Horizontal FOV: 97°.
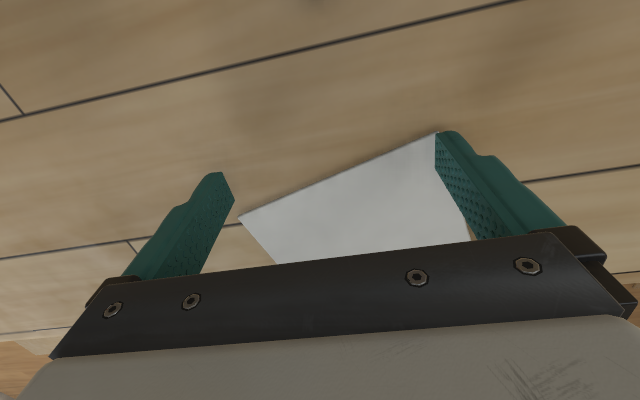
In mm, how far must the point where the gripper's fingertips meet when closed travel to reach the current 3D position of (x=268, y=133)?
42

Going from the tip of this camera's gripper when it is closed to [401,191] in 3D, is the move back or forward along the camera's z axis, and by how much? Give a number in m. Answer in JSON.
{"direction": "forward", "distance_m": 0.029}

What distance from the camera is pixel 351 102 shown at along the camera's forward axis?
0.153 metres

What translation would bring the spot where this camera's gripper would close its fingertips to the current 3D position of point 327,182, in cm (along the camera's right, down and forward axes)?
(0.1, 0.5, 2.7)

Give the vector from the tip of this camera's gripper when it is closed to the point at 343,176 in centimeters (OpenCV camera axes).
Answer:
(1.1, 0.2, 2.4)

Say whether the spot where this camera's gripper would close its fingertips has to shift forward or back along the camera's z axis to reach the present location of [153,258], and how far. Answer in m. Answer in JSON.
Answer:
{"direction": "back", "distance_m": 0.050}

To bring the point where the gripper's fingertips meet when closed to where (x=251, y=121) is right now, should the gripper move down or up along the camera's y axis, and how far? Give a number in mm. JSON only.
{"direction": "up", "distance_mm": 28}

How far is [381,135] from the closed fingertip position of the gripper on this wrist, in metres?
0.039

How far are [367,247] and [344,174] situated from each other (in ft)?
0.212

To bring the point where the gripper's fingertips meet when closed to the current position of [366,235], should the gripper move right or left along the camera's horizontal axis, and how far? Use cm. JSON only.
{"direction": "right", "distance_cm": 3.0}

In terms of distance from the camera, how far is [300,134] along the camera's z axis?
164 mm

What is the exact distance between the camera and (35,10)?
0.133 metres

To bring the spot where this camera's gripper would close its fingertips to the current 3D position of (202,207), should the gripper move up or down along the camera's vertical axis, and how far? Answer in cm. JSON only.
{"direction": "down", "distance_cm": 2.0}

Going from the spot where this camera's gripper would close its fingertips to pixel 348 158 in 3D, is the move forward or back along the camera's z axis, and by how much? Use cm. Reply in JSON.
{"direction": "forward", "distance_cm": 2.0}

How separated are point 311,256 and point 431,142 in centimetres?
11.7

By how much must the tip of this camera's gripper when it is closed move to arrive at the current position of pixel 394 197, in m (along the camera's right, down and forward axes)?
(0.045, 0.015, 0.032)

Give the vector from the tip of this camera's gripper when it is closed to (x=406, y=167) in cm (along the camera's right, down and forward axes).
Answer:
(4.8, -0.3, 1.9)

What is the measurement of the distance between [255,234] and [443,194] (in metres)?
0.131

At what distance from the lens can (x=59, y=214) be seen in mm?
206

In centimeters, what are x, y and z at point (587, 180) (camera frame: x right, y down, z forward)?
(16.4, -1.2, 17.5)
